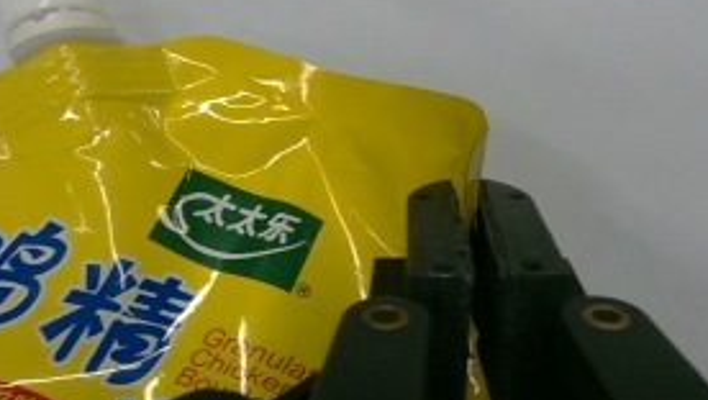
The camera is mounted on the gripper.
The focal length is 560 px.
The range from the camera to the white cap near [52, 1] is 4.8in.
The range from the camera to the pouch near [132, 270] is 4.5in.
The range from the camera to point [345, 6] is 6.0in.
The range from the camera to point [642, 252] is 4.9in.
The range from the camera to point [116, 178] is 4.7in.
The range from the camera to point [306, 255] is 4.5in.
